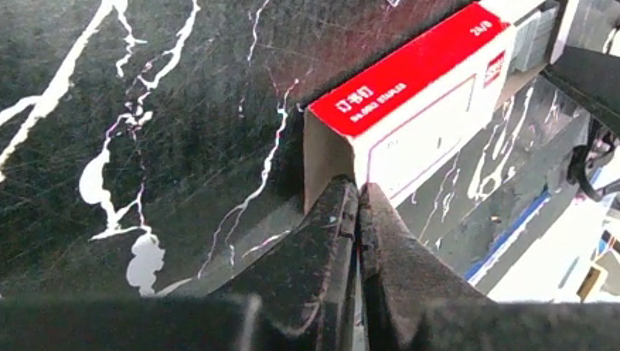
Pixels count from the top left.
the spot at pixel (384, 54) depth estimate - 15.2 centimeters
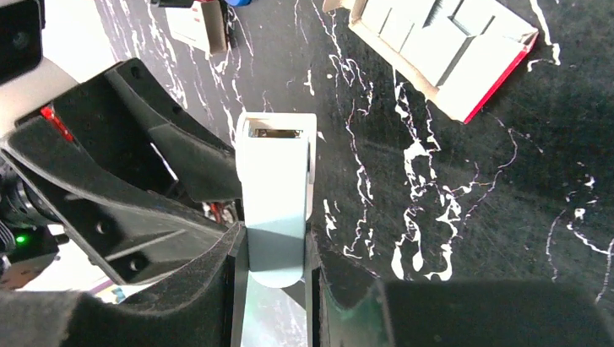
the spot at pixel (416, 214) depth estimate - 20.4 centimeters
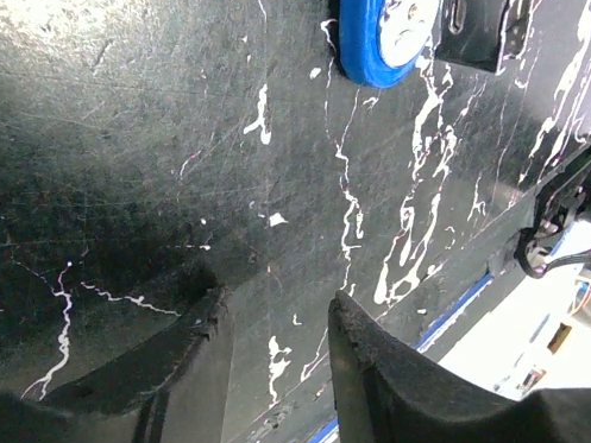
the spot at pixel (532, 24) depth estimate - 21.5 centimeters
